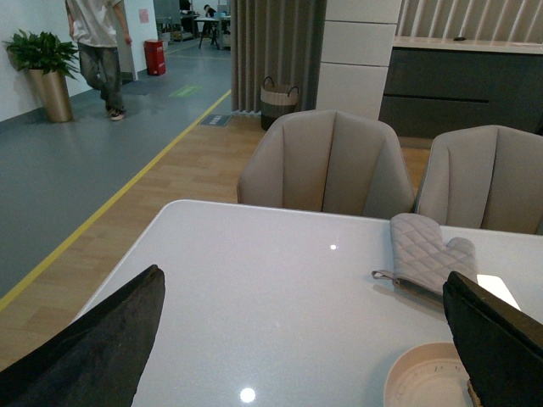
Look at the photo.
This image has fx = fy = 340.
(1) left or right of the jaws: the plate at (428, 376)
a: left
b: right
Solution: b
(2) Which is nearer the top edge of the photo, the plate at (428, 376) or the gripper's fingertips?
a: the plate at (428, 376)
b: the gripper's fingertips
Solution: b
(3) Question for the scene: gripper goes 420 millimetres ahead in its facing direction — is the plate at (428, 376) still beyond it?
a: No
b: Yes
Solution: a
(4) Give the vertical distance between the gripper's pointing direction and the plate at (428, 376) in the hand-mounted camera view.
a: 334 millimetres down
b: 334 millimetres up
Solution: a
